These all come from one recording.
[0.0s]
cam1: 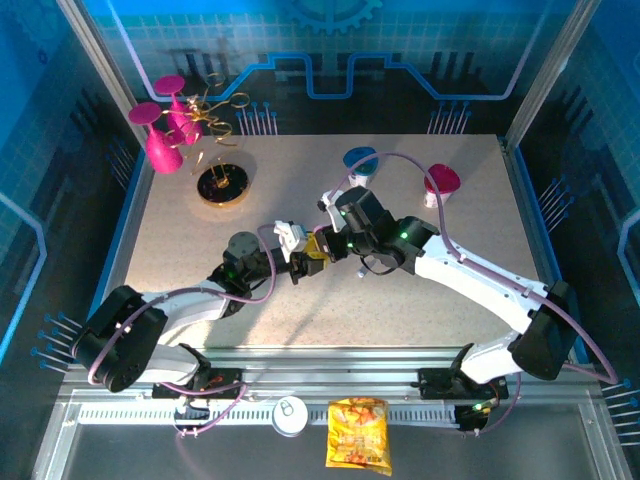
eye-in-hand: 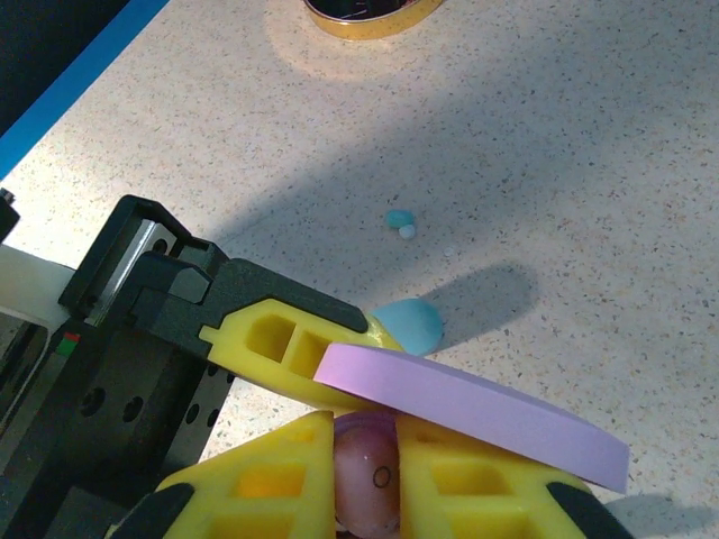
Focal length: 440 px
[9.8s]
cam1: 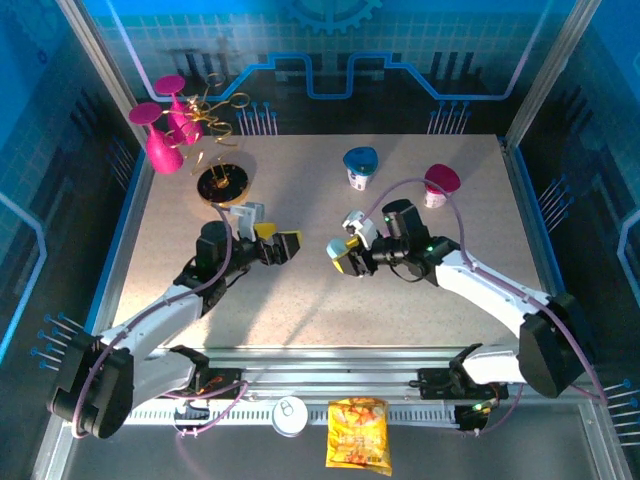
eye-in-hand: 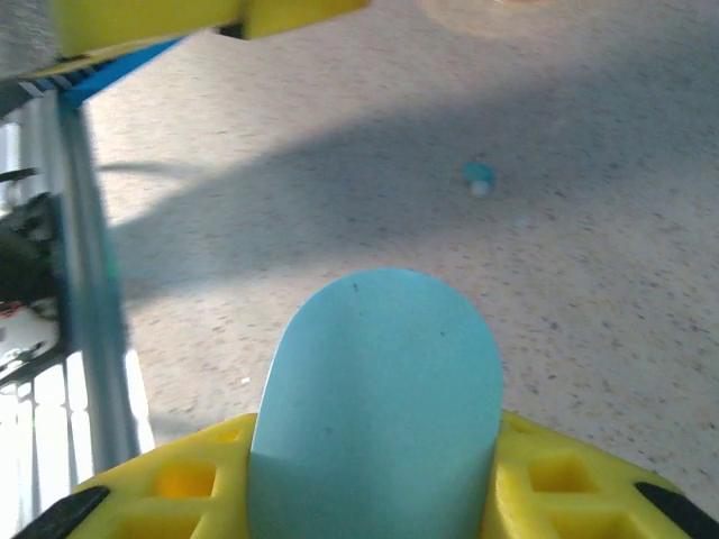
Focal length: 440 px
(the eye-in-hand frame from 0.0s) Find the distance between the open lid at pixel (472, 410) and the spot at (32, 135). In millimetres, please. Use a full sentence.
The straight-line distance between the open lid at pixel (472, 410) and the spot at (32, 135) is 626 mm.

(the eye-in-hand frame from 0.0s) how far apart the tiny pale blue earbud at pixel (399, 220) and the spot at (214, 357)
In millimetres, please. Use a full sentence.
Between the tiny pale blue earbud at pixel (399, 220) and the spot at (214, 357), the distance is 251 mm.

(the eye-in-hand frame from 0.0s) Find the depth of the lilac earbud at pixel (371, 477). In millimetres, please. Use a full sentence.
In camera coordinates, the lilac earbud at pixel (371, 477) has a depth of 82 mm.

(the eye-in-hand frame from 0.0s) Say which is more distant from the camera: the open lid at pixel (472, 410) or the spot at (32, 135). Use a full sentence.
Of the pair the open lid at pixel (472, 410) and the spot at (32, 135), the one farther out is the spot at (32, 135).

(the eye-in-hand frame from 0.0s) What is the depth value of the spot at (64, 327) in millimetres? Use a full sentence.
From the lens, the spot at (64, 327) is about 103 mm away.

